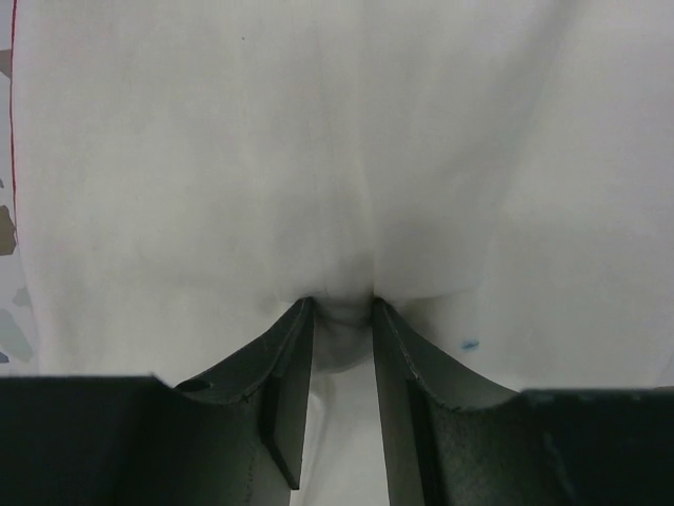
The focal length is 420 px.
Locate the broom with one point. Not visible
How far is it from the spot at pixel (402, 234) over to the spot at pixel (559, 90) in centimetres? 6.6
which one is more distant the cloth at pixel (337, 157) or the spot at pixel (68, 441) cloth at pixel (337, 157)
